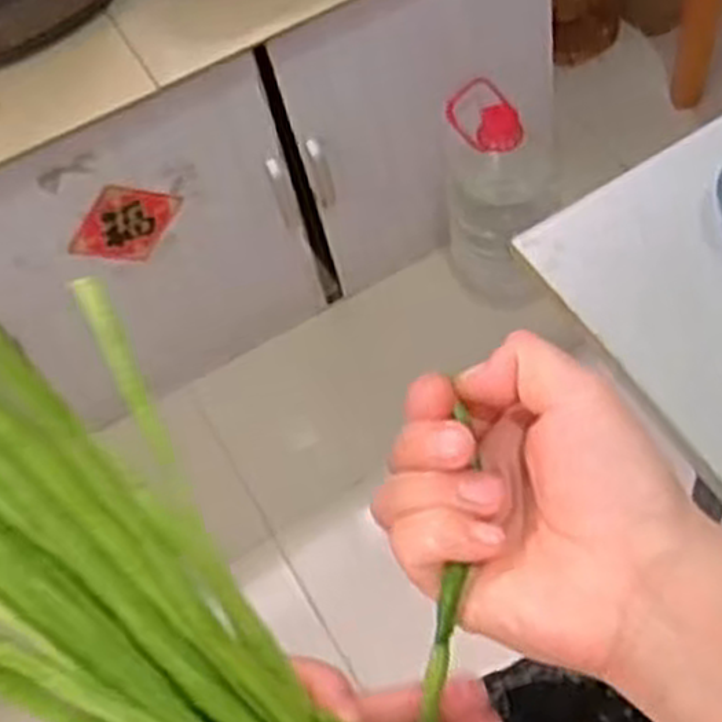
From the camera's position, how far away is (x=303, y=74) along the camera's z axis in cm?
144.2

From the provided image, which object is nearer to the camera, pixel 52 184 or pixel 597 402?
pixel 597 402

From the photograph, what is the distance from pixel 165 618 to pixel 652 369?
53.7 centimetres

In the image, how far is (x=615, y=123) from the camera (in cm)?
226.2

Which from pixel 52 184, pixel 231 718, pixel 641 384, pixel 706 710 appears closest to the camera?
pixel 706 710

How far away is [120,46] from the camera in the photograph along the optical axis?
4.317ft

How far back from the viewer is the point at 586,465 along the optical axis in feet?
1.073

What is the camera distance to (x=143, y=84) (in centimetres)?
130.6

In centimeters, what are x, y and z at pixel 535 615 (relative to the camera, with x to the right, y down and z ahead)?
(5.3, 7.6, 33.2)

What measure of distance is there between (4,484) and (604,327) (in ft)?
1.868

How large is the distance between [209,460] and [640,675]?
1505 millimetres

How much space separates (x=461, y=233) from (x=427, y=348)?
0.284 metres

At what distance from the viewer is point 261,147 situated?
1.515m

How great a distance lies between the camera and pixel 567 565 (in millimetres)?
328

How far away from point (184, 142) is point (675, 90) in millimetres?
1062

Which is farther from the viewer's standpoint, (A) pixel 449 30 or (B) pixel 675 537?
(A) pixel 449 30

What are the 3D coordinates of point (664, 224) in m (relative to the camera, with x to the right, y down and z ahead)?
(0.245, -0.109, 0.858)

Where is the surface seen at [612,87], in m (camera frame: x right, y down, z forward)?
(0.528, -0.576, 2.236)

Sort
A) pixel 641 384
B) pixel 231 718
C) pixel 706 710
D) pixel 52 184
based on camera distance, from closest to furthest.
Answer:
pixel 706 710 < pixel 231 718 < pixel 641 384 < pixel 52 184

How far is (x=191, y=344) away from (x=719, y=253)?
1.031 m

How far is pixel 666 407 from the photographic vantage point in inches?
30.88

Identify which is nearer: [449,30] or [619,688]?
[619,688]

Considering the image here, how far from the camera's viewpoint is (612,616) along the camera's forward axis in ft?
1.048
